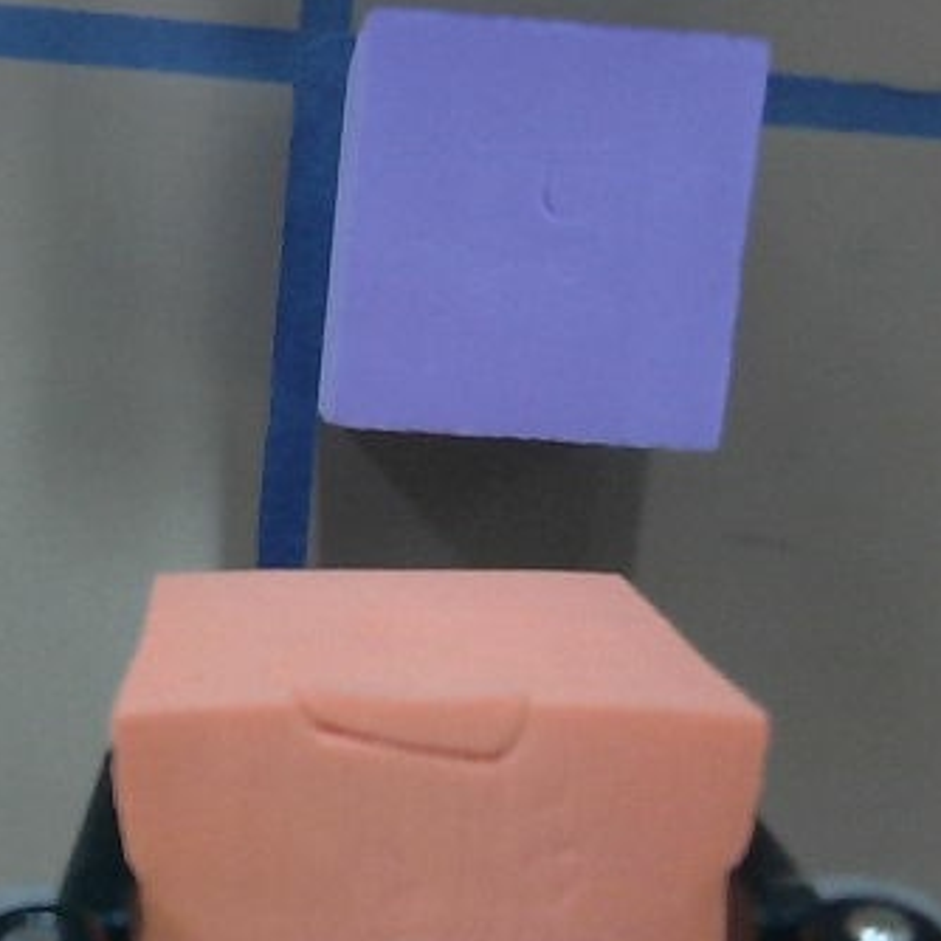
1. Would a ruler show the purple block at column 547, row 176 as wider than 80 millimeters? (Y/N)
N
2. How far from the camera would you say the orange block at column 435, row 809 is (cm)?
About 12.2 centimeters.
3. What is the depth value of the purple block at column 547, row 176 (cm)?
19.1 centimeters, roughly.
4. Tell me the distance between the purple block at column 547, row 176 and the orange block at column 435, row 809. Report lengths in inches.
I get 4.1 inches.
